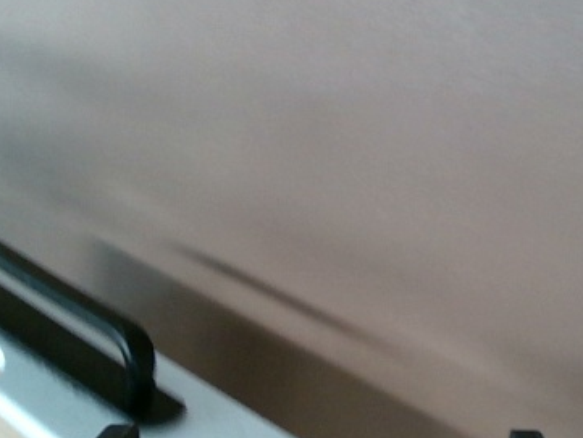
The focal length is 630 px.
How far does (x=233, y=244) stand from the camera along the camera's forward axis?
447 mm

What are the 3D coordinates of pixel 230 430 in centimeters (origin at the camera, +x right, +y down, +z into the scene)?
(-2.8, 9.9, 29.8)

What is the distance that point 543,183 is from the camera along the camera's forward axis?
30.9 centimetres

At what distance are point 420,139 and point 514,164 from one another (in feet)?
0.18

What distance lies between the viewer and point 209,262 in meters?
0.46

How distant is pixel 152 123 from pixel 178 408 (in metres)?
0.24

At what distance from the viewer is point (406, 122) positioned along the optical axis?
35.2cm

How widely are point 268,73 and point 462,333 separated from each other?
0.667 feet

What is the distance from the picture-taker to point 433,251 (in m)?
0.35

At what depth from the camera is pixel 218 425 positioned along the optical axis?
299mm

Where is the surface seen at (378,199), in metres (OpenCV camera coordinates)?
(0.052, -0.012, 0.370)

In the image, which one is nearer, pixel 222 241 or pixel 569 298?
pixel 569 298

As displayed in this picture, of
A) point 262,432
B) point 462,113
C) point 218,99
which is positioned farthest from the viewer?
point 218,99

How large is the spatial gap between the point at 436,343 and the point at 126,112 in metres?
0.29

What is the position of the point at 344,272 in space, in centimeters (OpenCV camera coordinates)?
(3.4, 3.3, 39.2)

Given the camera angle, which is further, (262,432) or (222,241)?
(222,241)

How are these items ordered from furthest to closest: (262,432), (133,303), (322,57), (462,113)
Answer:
1. (133,303)
2. (322,57)
3. (462,113)
4. (262,432)

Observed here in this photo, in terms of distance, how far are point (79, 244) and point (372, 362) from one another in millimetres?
289

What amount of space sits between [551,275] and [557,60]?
0.11 m

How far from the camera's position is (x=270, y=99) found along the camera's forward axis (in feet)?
1.34

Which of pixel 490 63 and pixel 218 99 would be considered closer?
pixel 490 63

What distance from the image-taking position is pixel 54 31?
0.54m

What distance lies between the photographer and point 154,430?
0.29 metres
